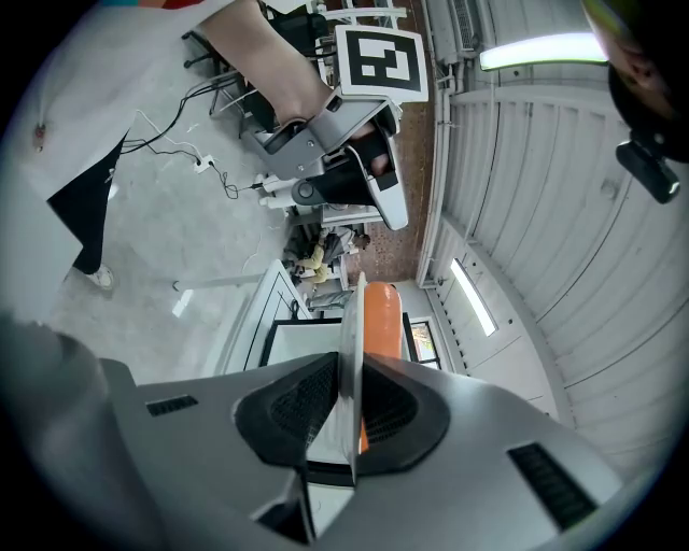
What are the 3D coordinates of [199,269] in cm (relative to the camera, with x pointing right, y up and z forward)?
(-108.0, 3.5, 96.4)

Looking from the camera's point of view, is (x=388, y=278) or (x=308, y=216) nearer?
(x=308, y=216)

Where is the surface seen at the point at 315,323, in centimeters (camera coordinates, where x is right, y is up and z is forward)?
(-9.9, -16.3, 52.0)

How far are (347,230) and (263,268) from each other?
4.579 ft

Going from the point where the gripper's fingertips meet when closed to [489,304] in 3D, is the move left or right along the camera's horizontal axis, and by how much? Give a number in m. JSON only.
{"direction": "right", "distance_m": 2.035}

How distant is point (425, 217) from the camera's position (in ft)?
9.651

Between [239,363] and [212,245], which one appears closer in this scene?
[239,363]

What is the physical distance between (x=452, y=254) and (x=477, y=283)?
32.21 inches

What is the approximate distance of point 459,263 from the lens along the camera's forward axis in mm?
2062

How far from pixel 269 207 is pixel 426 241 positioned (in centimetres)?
281.4

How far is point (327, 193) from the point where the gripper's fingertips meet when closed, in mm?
173

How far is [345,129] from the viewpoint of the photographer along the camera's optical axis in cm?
9.6

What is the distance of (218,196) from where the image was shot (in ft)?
3.726

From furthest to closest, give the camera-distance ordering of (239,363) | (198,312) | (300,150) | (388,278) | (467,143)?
(388,278) > (467,143) > (198,312) > (239,363) > (300,150)

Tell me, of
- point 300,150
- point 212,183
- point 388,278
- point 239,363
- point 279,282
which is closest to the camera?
point 300,150

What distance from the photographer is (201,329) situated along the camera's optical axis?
90.7 centimetres

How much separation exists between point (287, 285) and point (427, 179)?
9.661 feet

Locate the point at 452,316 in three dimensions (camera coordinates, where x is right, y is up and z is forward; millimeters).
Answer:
(2212, -884, 2959)

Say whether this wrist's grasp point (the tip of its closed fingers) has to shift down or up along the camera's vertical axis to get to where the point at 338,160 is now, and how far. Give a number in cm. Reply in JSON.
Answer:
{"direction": "up", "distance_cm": 16.6}

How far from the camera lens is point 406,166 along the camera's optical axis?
2.306 m

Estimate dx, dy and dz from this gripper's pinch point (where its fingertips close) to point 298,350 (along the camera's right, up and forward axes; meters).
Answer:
(-0.164, -0.224, 0.441)

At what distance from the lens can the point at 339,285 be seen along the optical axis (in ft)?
12.432

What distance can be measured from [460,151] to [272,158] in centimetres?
315.6

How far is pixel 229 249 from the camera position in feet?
4.245

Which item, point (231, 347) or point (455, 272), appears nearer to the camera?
point (231, 347)

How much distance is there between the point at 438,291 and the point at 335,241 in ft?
9.018

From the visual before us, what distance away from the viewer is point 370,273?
157.33 inches
